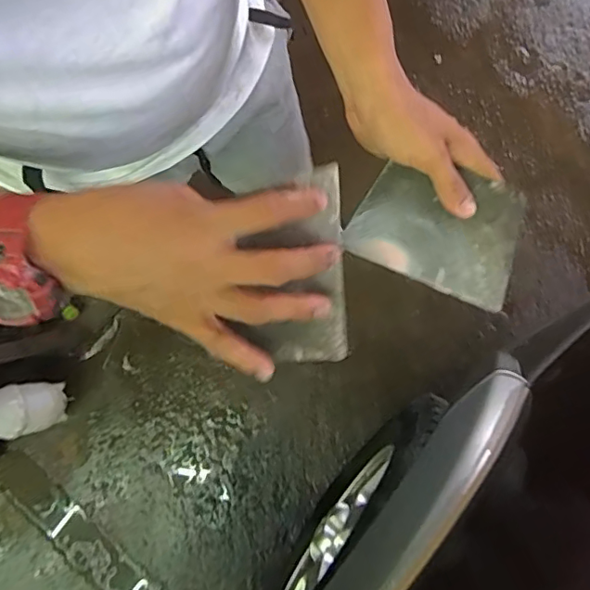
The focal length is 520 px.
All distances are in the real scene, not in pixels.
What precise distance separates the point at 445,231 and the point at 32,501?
4.360 feet

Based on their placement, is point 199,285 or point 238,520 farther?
point 238,520

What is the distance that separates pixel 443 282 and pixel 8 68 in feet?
1.09

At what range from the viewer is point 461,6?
1484mm

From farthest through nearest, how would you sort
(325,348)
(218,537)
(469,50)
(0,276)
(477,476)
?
(469,50) → (218,537) → (477,476) → (325,348) → (0,276)

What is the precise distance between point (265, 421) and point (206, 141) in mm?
878

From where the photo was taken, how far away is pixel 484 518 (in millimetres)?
1231

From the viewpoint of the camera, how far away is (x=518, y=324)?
1.33 meters

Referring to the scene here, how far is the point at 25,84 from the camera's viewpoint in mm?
315

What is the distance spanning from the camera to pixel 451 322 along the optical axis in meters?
1.38

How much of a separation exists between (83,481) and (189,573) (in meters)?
0.34

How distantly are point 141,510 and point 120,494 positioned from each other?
6.4 cm

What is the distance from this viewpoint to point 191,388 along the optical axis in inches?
54.95

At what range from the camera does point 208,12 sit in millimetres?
376

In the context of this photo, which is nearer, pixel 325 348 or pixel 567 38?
pixel 325 348

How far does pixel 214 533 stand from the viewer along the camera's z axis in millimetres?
1333

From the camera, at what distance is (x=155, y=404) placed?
1403 millimetres

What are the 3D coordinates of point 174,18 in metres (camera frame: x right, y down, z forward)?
(-0.082, -0.192, 0.351)

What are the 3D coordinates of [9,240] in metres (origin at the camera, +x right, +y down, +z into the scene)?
(-0.161, -0.034, 0.319)

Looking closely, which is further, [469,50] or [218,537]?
[469,50]

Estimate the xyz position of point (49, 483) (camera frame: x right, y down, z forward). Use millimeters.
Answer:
(-576, 440, 1402)

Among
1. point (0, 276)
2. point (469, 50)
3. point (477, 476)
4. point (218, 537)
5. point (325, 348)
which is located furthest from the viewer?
point (469, 50)

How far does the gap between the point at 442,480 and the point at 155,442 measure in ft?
3.06
